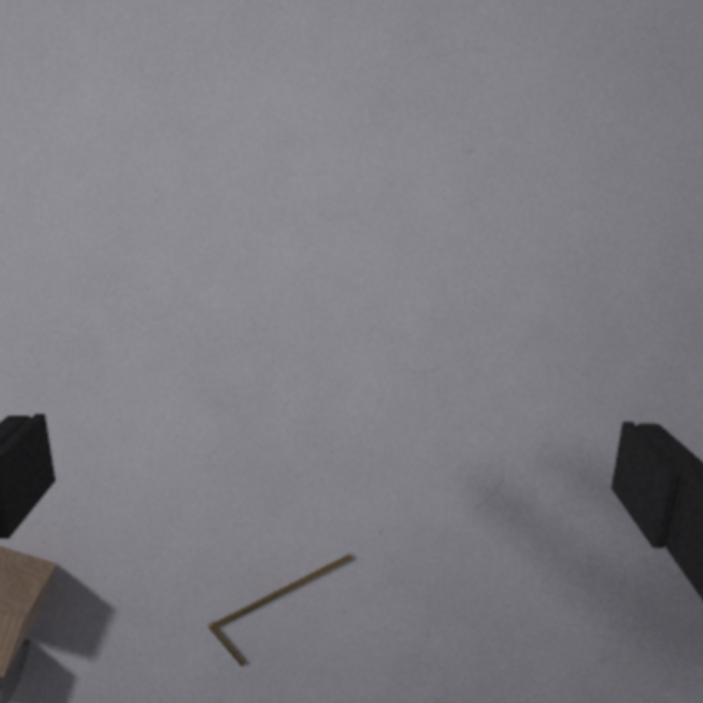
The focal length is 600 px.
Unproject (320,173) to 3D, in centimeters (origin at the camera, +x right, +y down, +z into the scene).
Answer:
(-1.3, -7.3, 24.0)

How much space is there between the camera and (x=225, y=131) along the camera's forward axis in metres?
0.23

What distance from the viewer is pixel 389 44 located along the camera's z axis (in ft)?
0.73

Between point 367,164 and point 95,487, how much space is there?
0.20m

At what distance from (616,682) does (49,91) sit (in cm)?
41.2

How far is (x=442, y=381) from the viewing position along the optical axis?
0.912ft

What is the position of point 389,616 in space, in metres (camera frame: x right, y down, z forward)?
(0.020, 0.139, 0.328)

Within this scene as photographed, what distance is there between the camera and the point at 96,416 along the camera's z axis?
0.908ft

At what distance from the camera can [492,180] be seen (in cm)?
24.4

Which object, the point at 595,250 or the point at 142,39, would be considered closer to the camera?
the point at 142,39

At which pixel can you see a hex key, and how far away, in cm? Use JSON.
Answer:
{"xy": [266, 600], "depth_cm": 31.7}

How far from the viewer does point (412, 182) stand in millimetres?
243

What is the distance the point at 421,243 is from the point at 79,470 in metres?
0.19

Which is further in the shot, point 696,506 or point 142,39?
point 142,39

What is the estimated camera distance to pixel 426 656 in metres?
0.34

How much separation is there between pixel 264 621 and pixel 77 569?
9.9cm

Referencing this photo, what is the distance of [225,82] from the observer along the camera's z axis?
8.87 inches
